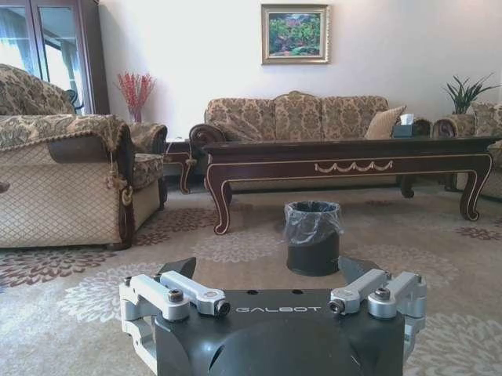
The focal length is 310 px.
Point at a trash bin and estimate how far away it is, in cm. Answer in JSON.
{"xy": [312, 230], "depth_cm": 120.3}
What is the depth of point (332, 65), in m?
3.642
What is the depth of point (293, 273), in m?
1.259
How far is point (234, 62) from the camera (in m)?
3.571
